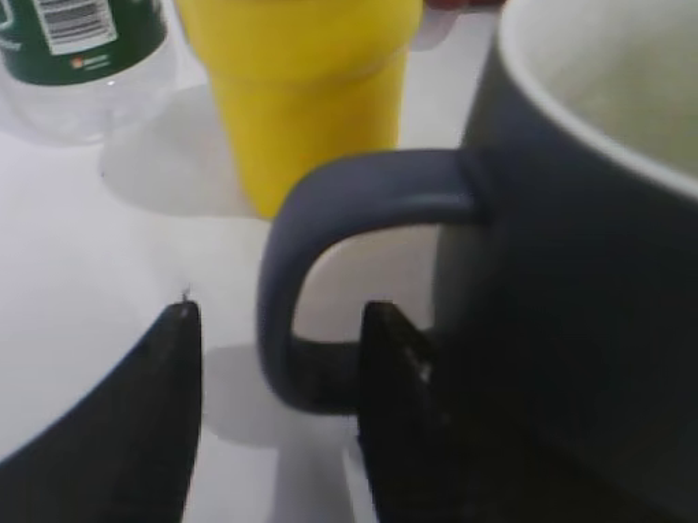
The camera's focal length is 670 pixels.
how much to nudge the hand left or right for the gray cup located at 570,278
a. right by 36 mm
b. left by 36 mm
a. right by 36 mm
